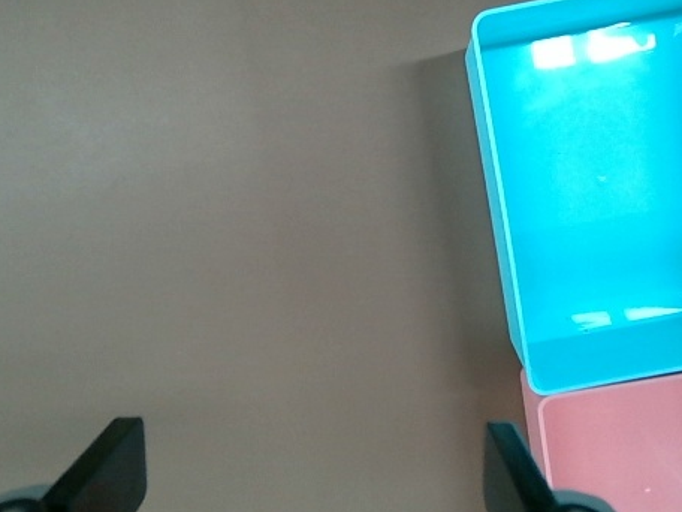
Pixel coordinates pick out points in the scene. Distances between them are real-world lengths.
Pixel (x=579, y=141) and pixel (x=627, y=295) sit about 17 cm from each other.
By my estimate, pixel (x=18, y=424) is 64 cm from the camera.
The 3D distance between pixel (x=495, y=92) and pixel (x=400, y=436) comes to 37 cm.
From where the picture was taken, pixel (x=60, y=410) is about 63 cm away.
